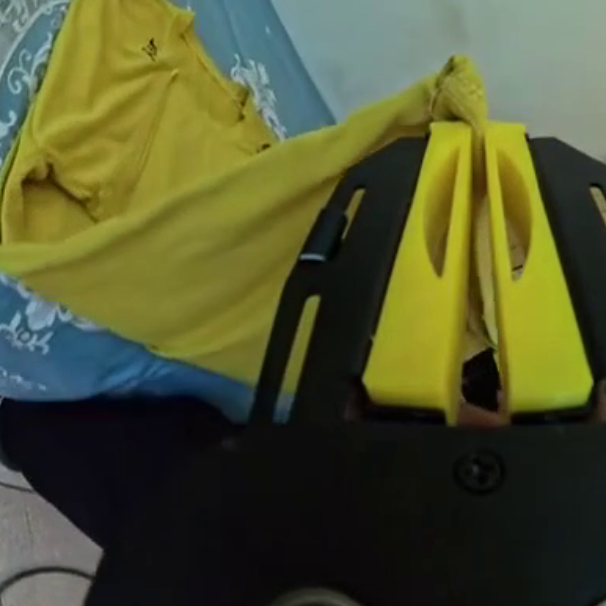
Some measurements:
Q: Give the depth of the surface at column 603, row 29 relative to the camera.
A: 1.30m.
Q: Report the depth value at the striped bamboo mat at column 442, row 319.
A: Not in view.
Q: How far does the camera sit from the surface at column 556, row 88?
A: 1.64m.
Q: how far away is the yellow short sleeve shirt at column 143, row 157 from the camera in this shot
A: 0.64m.
